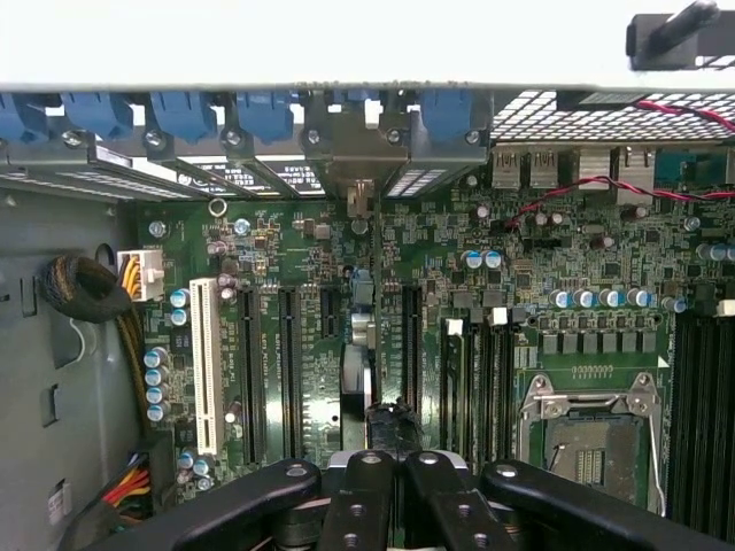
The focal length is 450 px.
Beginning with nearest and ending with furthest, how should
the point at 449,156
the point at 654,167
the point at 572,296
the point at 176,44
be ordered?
1. the point at 176,44
2. the point at 449,156
3. the point at 654,167
4. the point at 572,296

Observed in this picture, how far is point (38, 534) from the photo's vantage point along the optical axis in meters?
0.163

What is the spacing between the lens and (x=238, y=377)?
0.753 feet

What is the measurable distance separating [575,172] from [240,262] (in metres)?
0.163

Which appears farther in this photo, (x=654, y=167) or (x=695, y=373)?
(x=695, y=373)

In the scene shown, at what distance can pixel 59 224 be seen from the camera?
17.5 cm

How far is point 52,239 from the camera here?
6.76 inches

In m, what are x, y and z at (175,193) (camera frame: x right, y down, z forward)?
(-0.083, -0.038, 0.196)

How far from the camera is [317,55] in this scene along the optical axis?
7.4cm

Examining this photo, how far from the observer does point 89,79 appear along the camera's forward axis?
0.244ft

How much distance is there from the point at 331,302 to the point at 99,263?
10.9cm

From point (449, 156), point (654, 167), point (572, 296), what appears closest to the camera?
point (449, 156)

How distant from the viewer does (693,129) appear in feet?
0.561

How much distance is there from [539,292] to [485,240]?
0.127 ft

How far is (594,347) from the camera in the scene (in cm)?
23.1

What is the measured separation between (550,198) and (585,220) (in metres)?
0.023

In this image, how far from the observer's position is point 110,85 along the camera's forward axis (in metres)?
0.075

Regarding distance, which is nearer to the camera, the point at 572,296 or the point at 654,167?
the point at 654,167

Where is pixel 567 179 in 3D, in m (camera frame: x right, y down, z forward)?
(0.094, -0.047, 0.210)

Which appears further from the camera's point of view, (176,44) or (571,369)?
(571,369)

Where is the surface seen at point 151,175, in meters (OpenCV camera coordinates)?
(-0.070, -0.035, 0.147)

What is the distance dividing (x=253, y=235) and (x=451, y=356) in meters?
0.117

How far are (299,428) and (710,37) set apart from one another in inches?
8.52
